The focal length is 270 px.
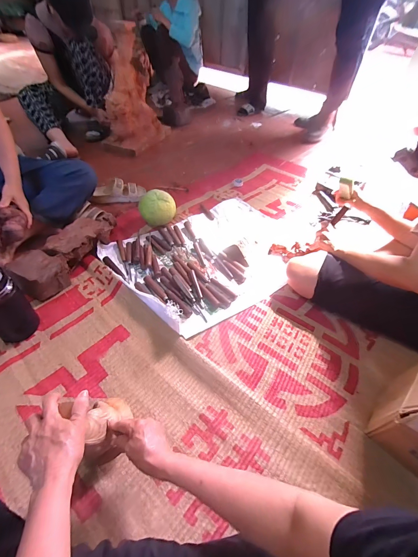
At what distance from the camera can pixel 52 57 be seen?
132.5cm

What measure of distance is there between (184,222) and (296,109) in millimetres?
1795

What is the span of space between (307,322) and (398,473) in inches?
14.85

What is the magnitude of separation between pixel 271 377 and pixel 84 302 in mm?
575

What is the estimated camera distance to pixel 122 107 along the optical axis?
1.290 metres

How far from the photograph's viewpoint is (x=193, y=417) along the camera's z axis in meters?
0.606

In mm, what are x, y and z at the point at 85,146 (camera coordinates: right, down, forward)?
(-674, -720, 1467)

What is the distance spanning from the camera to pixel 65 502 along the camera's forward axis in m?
0.328

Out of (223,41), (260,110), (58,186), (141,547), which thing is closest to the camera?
(141,547)

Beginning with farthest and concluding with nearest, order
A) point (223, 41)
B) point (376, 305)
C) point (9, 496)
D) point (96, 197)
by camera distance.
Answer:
point (223, 41), point (96, 197), point (376, 305), point (9, 496)

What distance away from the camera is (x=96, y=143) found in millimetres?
1484

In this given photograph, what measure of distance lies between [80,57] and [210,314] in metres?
1.388

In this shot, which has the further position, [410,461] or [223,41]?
[223,41]

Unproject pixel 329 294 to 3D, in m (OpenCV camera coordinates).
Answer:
(0.349, 0.045, 0.777)

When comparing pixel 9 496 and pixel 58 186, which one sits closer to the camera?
pixel 9 496

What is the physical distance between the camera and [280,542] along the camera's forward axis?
1.034 feet

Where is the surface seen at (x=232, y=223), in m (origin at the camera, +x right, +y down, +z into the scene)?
(0.096, -0.224, 1.089)

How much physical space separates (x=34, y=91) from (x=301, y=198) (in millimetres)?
1422

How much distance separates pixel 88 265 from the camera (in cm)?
89.5

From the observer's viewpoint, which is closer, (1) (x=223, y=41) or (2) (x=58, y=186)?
(2) (x=58, y=186)

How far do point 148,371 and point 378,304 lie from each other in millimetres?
630

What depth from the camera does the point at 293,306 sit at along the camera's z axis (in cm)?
83.2

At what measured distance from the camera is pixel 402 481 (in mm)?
559
